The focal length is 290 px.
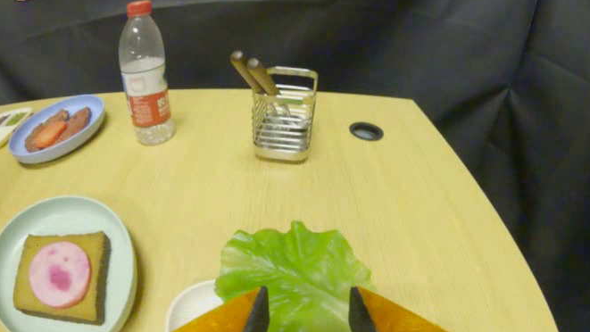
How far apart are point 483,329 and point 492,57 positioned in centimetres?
74.8

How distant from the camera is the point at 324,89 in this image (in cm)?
70.7

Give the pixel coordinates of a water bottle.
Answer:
(145, 77)

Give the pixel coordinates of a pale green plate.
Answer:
(10, 269)

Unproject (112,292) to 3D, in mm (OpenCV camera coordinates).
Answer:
(-159, 122, 184)

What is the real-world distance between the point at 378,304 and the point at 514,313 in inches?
8.03

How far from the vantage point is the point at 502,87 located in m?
0.628

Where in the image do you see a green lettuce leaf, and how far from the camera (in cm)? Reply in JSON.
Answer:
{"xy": [295, 278], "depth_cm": 18.5}

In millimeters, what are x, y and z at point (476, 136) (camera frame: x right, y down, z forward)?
(526, -103, 717)

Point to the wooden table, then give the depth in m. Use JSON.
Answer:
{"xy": [419, 215], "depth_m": 0.306}

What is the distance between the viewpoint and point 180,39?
0.575 metres

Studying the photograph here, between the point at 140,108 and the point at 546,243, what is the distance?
90.4cm

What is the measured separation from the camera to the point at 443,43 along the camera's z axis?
59.8cm

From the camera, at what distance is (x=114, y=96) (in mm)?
542

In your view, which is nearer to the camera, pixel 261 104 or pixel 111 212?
pixel 111 212

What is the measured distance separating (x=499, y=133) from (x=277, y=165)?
2.226 ft

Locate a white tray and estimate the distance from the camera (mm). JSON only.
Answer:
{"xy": [192, 304], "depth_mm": 196}

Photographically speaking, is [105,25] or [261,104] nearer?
[261,104]

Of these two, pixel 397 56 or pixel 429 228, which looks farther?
pixel 397 56

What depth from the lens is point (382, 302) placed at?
12.0cm

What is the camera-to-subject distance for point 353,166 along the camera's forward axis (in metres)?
0.380

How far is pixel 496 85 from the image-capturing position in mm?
629

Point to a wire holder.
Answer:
(284,117)
